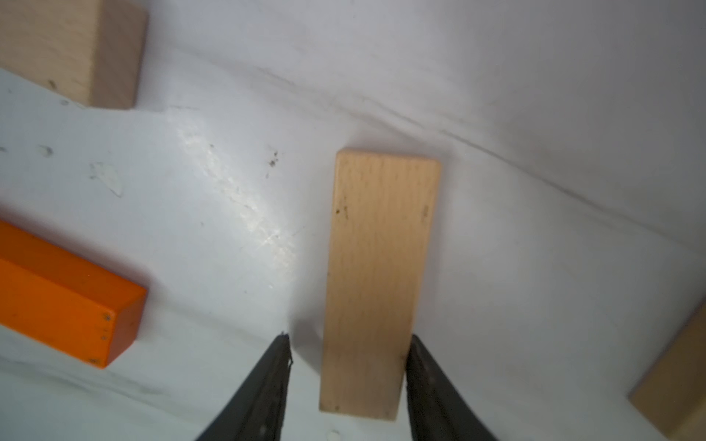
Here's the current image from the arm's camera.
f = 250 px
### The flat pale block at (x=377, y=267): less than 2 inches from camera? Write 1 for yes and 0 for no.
0

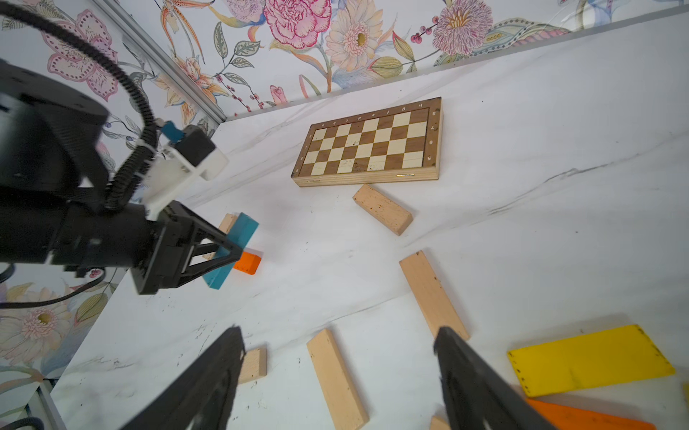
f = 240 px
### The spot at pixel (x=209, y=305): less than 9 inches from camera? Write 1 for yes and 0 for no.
0

